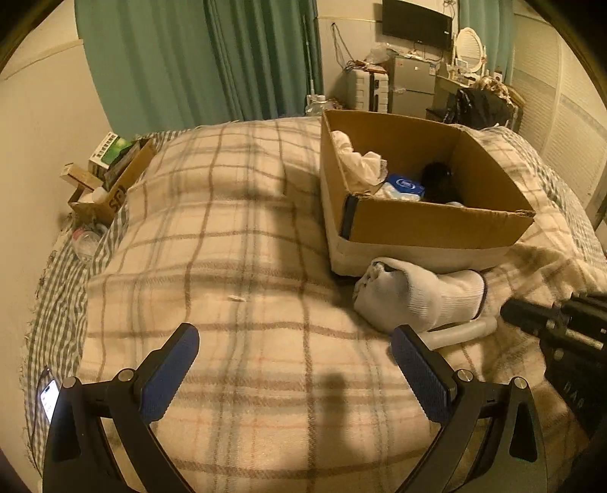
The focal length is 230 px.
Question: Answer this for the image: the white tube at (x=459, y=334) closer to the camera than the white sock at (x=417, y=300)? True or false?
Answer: false

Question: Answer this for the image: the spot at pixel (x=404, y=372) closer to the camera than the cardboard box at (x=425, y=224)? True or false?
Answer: true

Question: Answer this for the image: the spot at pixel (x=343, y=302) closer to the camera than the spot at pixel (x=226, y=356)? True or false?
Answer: false

